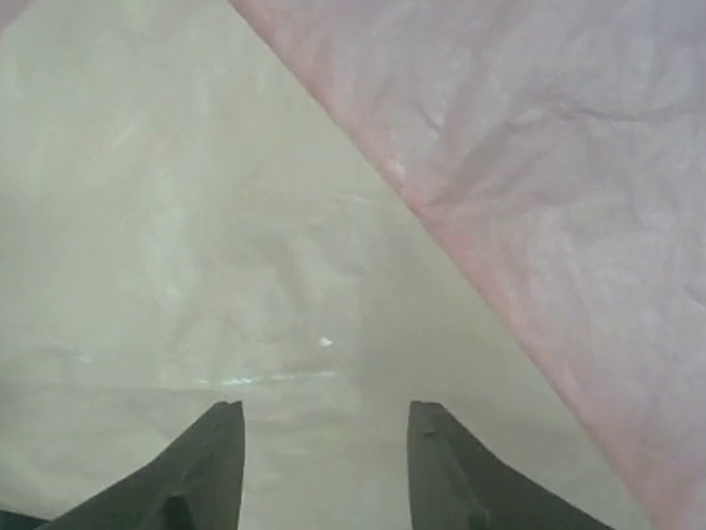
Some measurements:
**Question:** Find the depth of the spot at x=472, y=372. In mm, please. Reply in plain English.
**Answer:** The depth of the spot at x=472, y=372 is 271 millimetres.

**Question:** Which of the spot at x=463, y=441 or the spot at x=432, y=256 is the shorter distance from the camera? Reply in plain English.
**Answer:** Between the spot at x=463, y=441 and the spot at x=432, y=256, the one that comes first in depth is the spot at x=463, y=441.

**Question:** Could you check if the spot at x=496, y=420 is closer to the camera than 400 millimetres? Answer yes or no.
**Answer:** yes

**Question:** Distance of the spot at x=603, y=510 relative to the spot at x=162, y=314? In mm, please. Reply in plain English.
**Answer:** From the spot at x=162, y=314 to the spot at x=603, y=510 it is 170 millimetres.

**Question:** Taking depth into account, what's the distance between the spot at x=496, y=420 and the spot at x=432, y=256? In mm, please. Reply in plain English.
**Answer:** Straight-line distance, the spot at x=496, y=420 to the spot at x=432, y=256: 60 millimetres.

